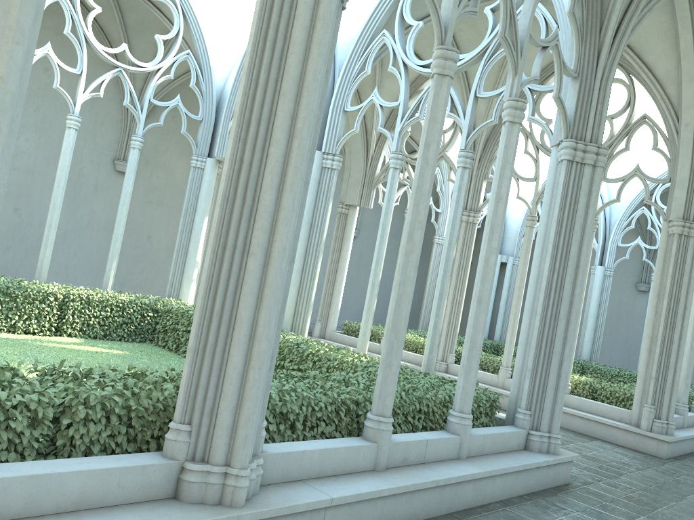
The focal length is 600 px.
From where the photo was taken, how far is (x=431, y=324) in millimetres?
8455

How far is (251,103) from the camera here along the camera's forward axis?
3874 mm

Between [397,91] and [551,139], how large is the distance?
8570 mm

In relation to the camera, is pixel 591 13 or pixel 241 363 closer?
pixel 241 363

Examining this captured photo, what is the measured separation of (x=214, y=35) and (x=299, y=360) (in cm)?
914

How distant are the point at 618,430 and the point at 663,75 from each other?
6.35 metres

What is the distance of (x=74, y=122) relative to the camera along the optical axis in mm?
11169

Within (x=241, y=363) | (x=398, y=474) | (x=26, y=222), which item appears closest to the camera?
(x=241, y=363)

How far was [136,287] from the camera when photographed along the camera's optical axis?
16.9 metres

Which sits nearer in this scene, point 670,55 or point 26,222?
point 670,55

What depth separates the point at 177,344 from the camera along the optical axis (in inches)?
442

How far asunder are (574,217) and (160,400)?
529 centimetres

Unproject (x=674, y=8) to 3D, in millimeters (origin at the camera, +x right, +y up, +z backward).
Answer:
(5403, 4160, -9931)

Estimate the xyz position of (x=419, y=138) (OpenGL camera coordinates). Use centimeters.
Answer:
(238, 401, -1980)

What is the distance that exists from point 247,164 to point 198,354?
4.08ft

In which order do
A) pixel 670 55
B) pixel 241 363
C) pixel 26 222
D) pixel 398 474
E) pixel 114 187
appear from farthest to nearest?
pixel 114 187
pixel 26 222
pixel 670 55
pixel 398 474
pixel 241 363

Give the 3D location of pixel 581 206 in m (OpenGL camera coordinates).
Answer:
(2.81, 0.64, -7.18)

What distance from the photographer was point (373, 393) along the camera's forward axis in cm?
566

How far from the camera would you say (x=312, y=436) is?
5340mm

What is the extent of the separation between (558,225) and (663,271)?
4.79 metres

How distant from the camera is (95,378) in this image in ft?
13.9

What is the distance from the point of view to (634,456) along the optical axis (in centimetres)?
972

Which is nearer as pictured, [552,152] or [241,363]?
[241,363]
